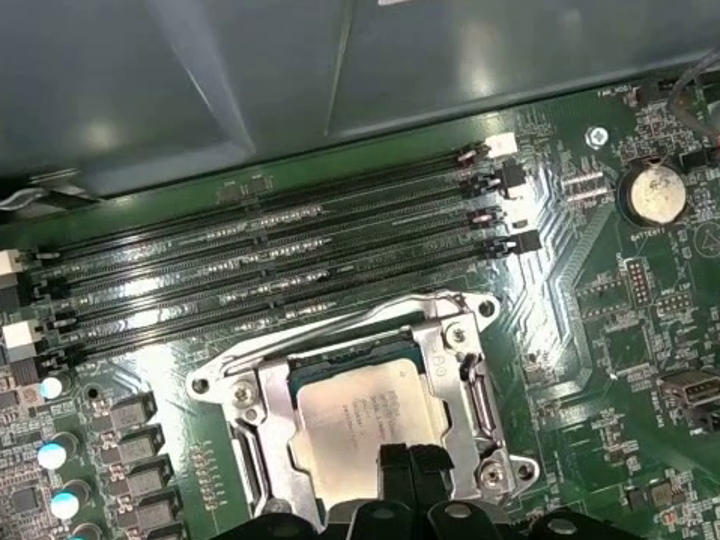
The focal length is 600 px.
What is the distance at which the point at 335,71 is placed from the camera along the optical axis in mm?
116

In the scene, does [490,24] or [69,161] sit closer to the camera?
[490,24]

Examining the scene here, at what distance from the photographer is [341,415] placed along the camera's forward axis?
185mm

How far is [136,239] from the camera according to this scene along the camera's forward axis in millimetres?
184

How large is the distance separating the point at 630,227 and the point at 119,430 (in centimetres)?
17.9

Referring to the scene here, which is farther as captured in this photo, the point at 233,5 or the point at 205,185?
the point at 205,185

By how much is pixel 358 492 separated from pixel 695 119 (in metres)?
0.169

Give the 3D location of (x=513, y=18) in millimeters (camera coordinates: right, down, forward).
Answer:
(29, -48, 111)

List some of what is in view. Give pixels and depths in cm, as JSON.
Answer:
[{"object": "cpu cover", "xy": [450, 379], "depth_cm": 18.9}, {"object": "round coin battery", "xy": [654, 191], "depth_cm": 19.6}]

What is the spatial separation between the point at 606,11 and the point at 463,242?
0.290 feet

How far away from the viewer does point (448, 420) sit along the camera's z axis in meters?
0.190

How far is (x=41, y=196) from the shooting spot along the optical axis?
0.553ft

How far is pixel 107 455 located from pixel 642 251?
18.6cm

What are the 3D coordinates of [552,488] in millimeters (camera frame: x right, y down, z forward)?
(64, 73, 201)

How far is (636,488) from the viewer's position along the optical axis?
0.204 metres

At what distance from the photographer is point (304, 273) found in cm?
18.9

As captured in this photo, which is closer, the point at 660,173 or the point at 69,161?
the point at 69,161

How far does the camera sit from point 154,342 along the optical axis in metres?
0.186
